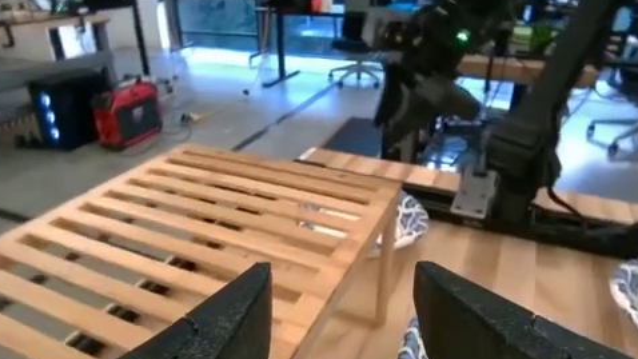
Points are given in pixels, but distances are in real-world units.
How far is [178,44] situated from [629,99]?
187.40 inches

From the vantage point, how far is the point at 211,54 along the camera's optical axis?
5.45 metres

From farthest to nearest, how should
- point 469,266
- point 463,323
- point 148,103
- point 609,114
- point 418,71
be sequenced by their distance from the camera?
point 609,114 → point 148,103 → point 469,266 → point 418,71 → point 463,323

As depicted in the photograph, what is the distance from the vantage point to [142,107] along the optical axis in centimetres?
326.1

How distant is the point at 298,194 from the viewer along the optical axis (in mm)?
383

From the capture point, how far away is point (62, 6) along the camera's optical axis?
3.34m

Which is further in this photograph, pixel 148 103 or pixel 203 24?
pixel 203 24

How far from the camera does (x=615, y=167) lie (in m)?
2.92

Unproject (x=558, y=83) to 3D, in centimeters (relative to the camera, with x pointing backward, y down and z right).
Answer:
(-57.3, -12.3, 30.8)

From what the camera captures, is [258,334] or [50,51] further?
[50,51]

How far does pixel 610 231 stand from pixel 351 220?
17.84 inches

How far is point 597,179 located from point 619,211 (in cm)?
241.3

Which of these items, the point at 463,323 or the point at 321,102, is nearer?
the point at 463,323

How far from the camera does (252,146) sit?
9.977ft

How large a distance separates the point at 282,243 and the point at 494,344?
0.828 ft

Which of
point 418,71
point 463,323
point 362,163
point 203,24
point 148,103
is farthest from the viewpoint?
point 203,24

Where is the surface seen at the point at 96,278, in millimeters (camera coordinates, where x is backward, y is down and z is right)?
(-276, 65, -147)

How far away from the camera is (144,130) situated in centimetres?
329.4

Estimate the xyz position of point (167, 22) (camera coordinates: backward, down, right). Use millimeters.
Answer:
(-5337, -1922, -1857)

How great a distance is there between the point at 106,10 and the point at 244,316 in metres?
4.68

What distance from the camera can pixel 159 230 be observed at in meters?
0.33

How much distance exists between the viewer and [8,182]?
2.62 meters

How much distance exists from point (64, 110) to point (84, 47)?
1.26 metres
